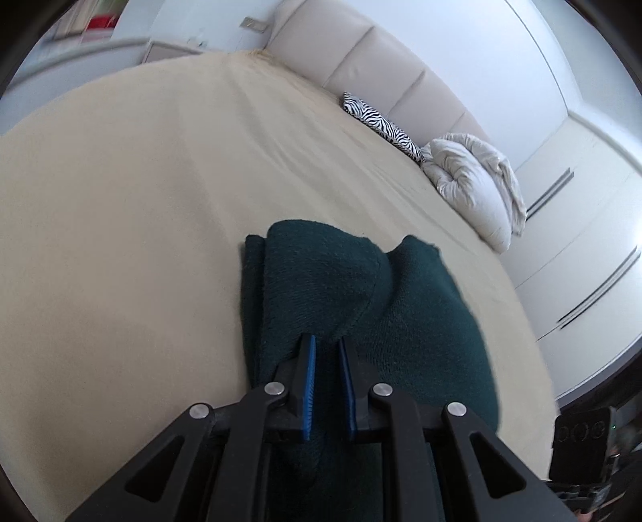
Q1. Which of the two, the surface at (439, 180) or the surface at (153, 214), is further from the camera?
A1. surface at (439, 180)

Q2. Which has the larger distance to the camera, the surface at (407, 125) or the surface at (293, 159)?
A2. surface at (407, 125)

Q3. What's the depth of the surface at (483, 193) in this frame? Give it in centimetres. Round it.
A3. 88

